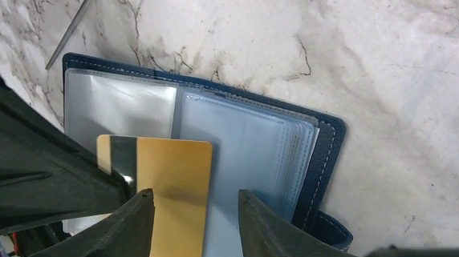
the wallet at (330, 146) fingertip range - 0.064m
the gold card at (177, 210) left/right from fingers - left: 0.009m
